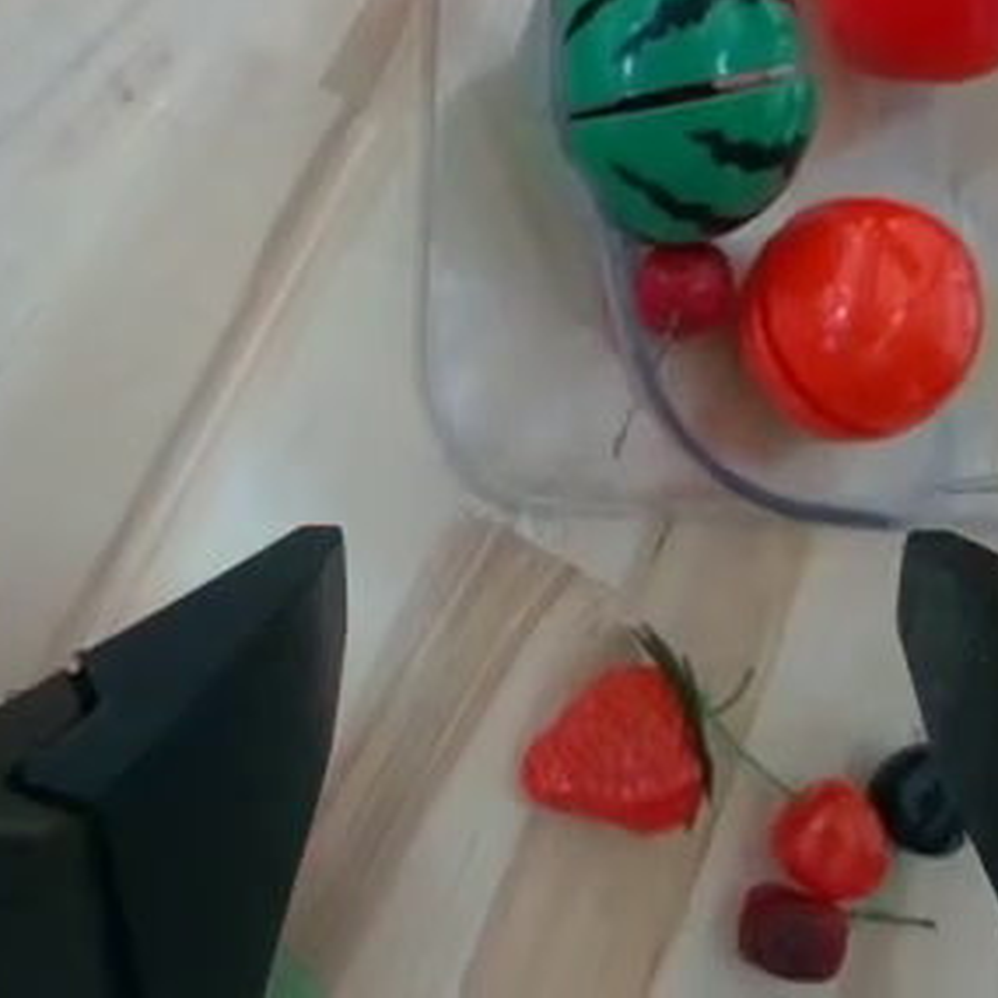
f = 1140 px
[request] quick q: the strawberry near (621, 772) or the striped melon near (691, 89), which is smaller in real life?
A: the striped melon
B: the strawberry
[reply] B: the strawberry
[request] In the wrist camera image, which vertical direction is the small red berry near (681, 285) from the striped melon? Pick down or up.
A: down
B: up
[reply] A: down
[request] To be placed on the strawberry near (621, 772), does the striped melon have to go down or up in the frame?
A: up
B: down
[reply] B: down
